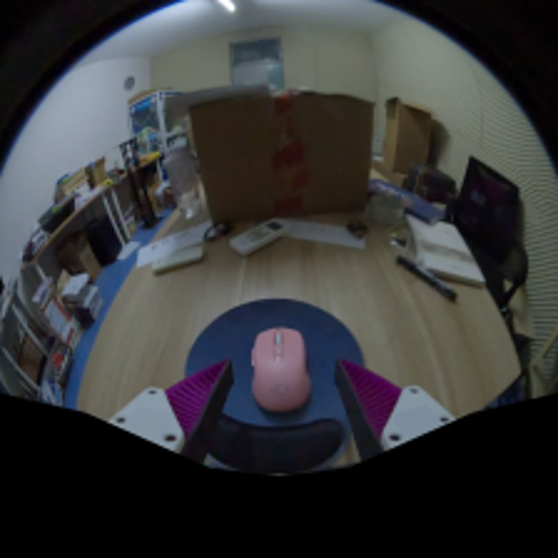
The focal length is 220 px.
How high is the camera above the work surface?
255 mm

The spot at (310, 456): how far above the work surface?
18 mm

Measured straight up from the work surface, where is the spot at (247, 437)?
22 mm

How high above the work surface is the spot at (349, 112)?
271 mm

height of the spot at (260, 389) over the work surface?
36 mm

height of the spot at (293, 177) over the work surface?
106 mm

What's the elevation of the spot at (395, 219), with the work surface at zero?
25 mm

